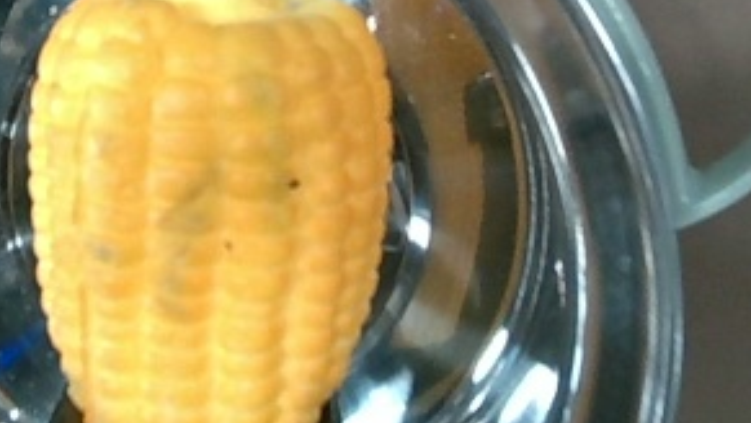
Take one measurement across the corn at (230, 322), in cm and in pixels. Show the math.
Physical size ≈ 4.2 cm
Endpoints: (50, 322), (362, 322)
Size in the image = 362 - 50 = 312 px
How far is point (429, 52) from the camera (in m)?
0.276
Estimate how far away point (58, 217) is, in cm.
12.9
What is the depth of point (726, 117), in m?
0.299
